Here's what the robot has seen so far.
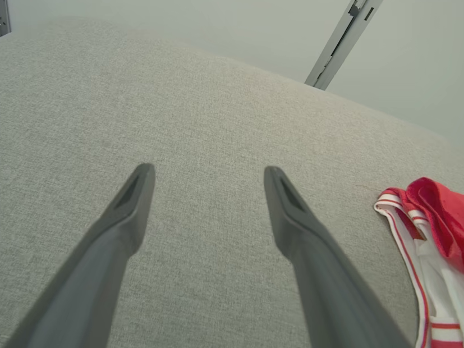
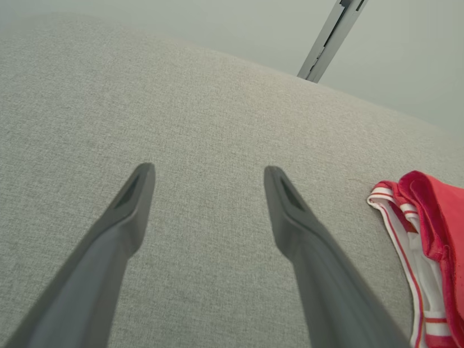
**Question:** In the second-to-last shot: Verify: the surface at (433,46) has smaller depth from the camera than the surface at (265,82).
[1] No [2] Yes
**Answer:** 1

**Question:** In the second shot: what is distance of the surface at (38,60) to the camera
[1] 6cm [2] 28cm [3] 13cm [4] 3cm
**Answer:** 2

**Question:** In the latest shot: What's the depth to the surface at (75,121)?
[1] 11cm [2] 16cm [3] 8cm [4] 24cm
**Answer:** 4

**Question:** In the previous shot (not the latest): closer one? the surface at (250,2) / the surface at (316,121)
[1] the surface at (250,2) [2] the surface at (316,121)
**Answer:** 2

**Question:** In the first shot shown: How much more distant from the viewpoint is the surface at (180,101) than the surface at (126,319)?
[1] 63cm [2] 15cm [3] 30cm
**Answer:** 2

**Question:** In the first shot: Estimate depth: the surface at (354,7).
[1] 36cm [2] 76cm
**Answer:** 2

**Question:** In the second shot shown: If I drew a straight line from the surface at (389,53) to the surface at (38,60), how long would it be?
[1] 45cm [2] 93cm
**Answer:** 2

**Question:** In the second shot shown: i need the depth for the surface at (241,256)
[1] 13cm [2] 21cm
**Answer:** 2

